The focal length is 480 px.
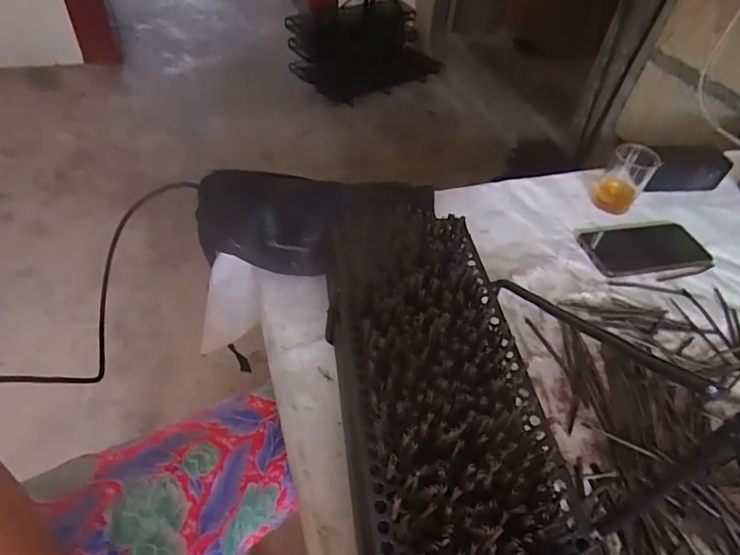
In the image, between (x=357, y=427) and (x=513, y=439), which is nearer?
(x=513, y=439)

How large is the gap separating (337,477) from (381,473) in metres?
0.088

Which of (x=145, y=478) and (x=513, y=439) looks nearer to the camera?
(x=513, y=439)

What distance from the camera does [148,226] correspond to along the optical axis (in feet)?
4.689

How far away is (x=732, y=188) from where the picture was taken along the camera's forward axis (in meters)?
0.784

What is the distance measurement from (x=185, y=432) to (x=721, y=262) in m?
0.696

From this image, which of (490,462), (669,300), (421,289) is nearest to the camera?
(490,462)

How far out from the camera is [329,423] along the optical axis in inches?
16.71

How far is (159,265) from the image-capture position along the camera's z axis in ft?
4.357

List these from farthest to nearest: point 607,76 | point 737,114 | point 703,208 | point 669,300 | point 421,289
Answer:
point 607,76
point 737,114
point 703,208
point 669,300
point 421,289

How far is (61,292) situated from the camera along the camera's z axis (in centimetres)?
123.9

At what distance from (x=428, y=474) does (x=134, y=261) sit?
136.8cm

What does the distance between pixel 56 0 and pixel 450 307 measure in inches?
84.90

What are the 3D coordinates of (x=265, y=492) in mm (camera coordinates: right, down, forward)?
(-105, 215, 484)

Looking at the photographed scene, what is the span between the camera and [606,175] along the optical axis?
28.90 inches

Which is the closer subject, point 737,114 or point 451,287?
point 451,287

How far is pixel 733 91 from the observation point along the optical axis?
1044 mm

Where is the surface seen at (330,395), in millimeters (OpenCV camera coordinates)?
(-37, 109, 445)

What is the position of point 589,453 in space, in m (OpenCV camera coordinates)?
(0.195, 0.157, 0.430)

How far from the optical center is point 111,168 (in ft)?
4.933

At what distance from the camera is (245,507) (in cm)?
46.5

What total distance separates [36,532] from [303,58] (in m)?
2.036

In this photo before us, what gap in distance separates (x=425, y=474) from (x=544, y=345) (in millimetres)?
273
